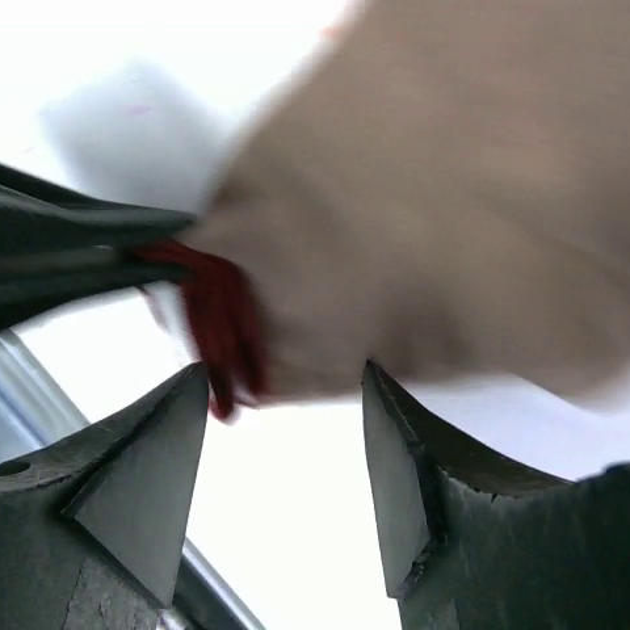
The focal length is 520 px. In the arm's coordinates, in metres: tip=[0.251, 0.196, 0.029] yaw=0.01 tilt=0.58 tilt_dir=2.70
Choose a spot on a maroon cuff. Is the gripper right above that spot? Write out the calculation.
Maroon cuff: at (219, 322)
Where the gripper would land: (311, 345)
Error right in the image ≈ -0.028 m
Error up in the image ≈ 0.004 m
Image right, in the arm's axes = (cos(yaw), sin(yaw)) = (cos(0.01), sin(0.01)) = (1.000, 0.010)
Image up, in the arm's axes = (-sin(yaw), cos(yaw)) = (-0.010, 1.000)
Move = error right × image right + error up × image up = -0.028 × (1.000, 0.010) + 0.004 × (-0.010, 1.000) = (-0.028, 0.004) m
New position = tip + move = (0.251, 0.196) + (-0.028, 0.004) = (0.223, 0.200) m
Distance to move = √((-0.028)² + 0.004²) = 0.028 m
Lined up (within 0.02 m)? 0.028 ≥ 0.02, so no
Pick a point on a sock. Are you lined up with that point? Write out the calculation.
Sock: at (462, 197)
Where the gripper would land: (311, 345)
Error right in the image ≈ 0.037 m
Error up in the image ≈ 0.056 m
Image right, in the arm's axes = (cos(yaw), sin(yaw)) = (cos(0.01), sin(0.01)) = (1.000, 0.010)
Image up, in the arm's axes = (-sin(yaw), cos(yaw)) = (-0.010, 1.000)
Move = error right × image right + error up × image up = 0.037 × (1.000, 0.010) + 0.056 × (-0.010, 1.000) = (0.036, 0.056) m
New position = tip + move = (0.251, 0.196) + (0.036, 0.056) = (0.287, 0.252) m
Distance to move = √(0.036² + 0.056²) = 0.067 m
Lined up (within 0.02 m)? 0.067 ≥ 0.02, so no
